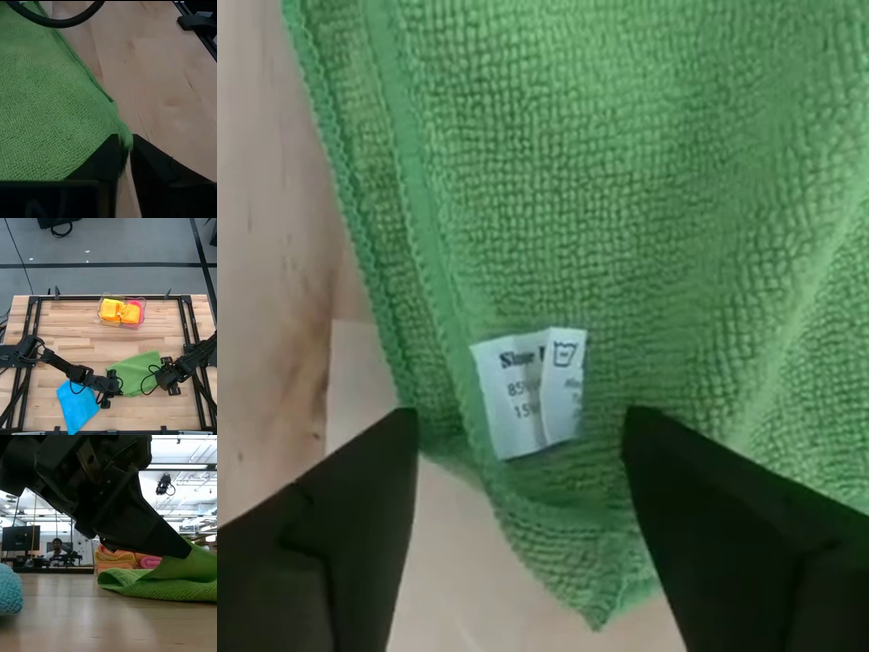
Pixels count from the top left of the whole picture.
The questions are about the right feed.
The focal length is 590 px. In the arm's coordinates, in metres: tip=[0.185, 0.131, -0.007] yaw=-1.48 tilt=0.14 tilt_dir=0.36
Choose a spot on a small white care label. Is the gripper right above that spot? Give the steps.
Small white care label: at (530, 393)
Going straight down, the gripper lands at: (529, 412)
Gap right in the picture ≈ 0.000 m
Gap up in the picture ≈ 0.004 m
Picture right, in the arm's axes = (cos(yaw), sin(yaw)) = (cos(-1.48), sin(-1.48)) = (0.091, -0.996)
Picture up, in the arm's axes = (-sin(yaw), cos(yaw)) = (0.996, 0.091)
Move = gap right × picture right + gap up × picture up = 0.000 × (0.091, -0.996) + 0.004 × (0.996, 0.091) = (0.004, 0.000) m
Target = tip + move = (0.185, 0.131) + (0.004, 0.000) = (0.189, 0.131) m
Distance to move = √(0.004² + 0.000²) = 0.004 m
Lined up (within 0.02 m)? 0.004 < 0.02, so yes
